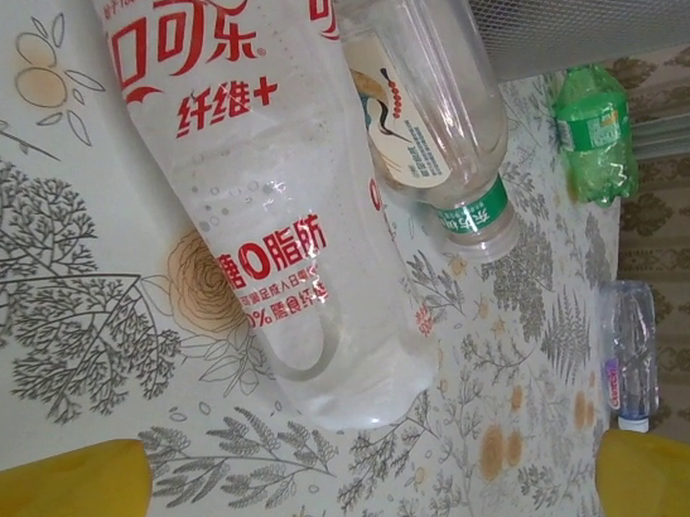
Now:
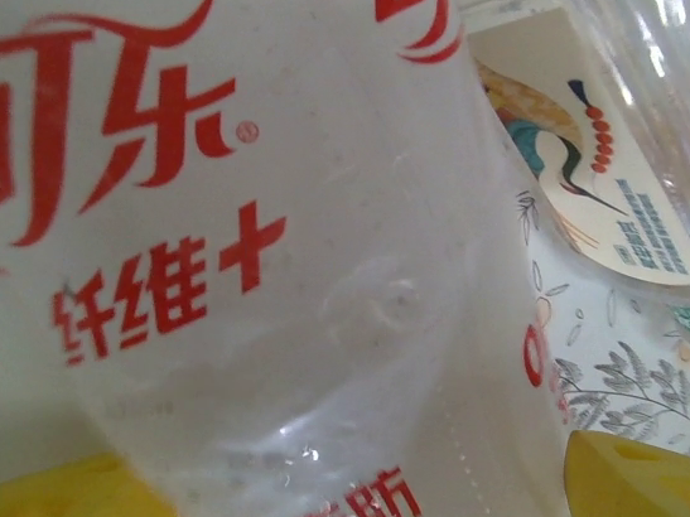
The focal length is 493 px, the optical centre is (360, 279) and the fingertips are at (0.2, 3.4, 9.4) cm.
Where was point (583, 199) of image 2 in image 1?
[391, 137]
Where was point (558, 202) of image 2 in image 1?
[379, 143]
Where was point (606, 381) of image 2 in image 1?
[413, 273]
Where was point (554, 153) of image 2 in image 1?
[375, 110]
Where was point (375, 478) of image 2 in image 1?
[306, 217]
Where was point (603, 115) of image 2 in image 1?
[395, 85]
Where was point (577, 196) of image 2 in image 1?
[388, 136]
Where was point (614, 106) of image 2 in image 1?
[399, 80]
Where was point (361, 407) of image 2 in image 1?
[304, 171]
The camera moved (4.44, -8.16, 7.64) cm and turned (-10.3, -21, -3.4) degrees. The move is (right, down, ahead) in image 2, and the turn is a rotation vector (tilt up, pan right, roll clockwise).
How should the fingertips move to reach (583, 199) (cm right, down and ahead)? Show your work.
In image 1: (391, 137)
Lens distortion: small
Without the rotation = (391, 137) rotated by (10.3, 21, 3.4) degrees = (610, 21)
Disparity in y = 21 - 199 = -178 px
Pixels from centre = 21 - 279 = -258 px
Depth = (focal length × move down - pixels from centre × move ahead) / disparity = (493 × (-8.16) - (-258) × 7.64) / (-178) = (-4022.88 - (-1971.12)) / (-178) = -2051.76 / (-178) = 11.5 cm
Right of the camera = (x - centre x) × depth / focal length = (583 - 360) × 11.5 / 493 = 5.2 cm
Down from the camera = (y - centre y) × depth / focal length = (199 - 279) × 11.5 / 493 = -1.9 cm
From the fingertips = (right, down, depth) - fingertips = (5.2, -1.9, 11.5) - (0.2, 3.4, 9.4) = (5.0, -5.3, 2.1) cm
Between the fingers? no
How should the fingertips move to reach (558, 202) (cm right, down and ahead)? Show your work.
In image 1: (379, 143)
Lens distortion: small
Without the rotation = (379, 143) rotated by (10.3, 21, 3.4) degrees = (594, 30)
Disparity in y = 30 - 202 = -172 px
Pixels from centre = 30 - 279 = -249 px
Depth = (focal length × move down - pixels from centre × move ahead) / disparity = (493 × (-8.16) - (-249) × 7.64) / (-172) = (-4022.88 - (-1902.36)) / (-172) = -2120.52 / (-172) = 12.3 cm
Right of the camera = (x - centre x) × depth / focal length = (558 - 360) × 12.3 / 493 = 4.9 cm
Down from the camera = (y - centre y) × depth / focal length = (202 - 279) × 12.3 / 493 = -1.9 cm
From the fingertips = (right, down, depth) - fingertips = (4.9, -1.9, 12.3) - (0.2, 3.4, 9.4) = (4.7, -5.3, 2.9) cm
Between the fingers? no
